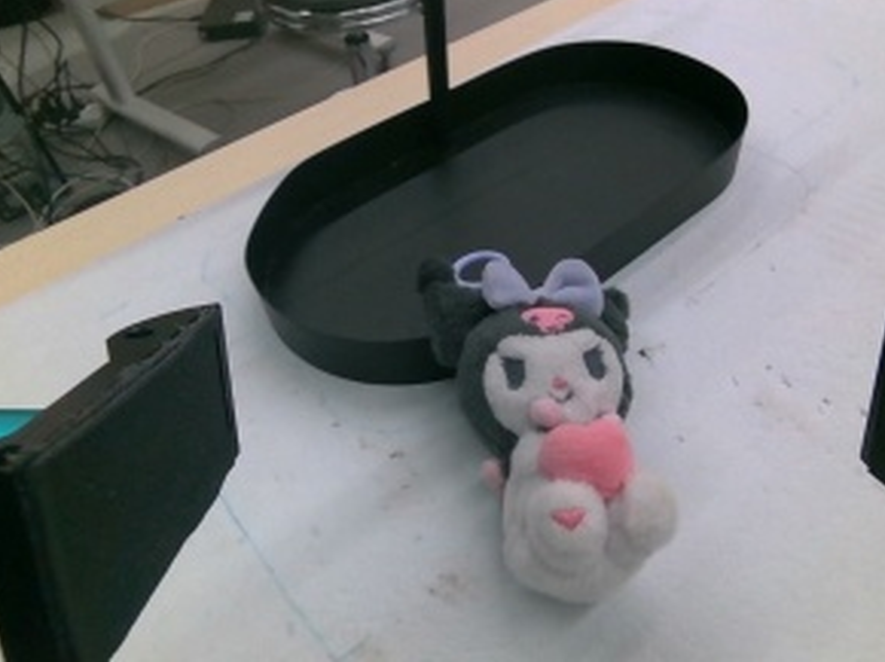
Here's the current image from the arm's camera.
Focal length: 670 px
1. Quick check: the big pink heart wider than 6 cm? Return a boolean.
False
